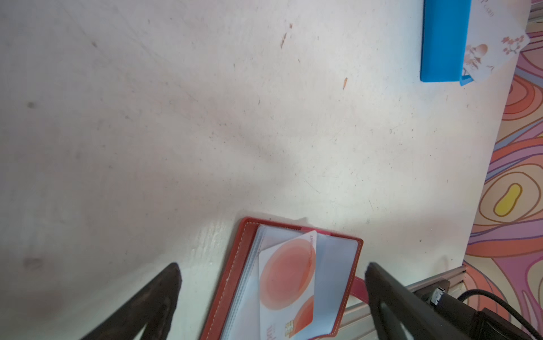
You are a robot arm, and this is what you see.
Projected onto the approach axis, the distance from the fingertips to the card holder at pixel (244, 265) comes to 2.4 centimeters.
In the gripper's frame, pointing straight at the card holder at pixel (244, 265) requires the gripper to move down.
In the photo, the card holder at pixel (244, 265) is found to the left of the gripper.
